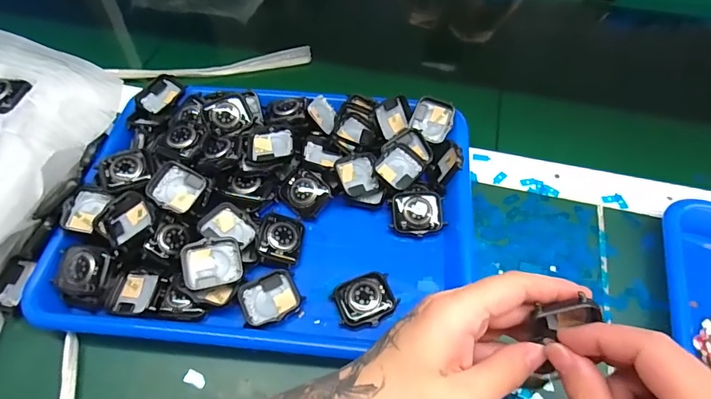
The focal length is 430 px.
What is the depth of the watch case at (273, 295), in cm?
33.4
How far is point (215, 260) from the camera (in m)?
0.326
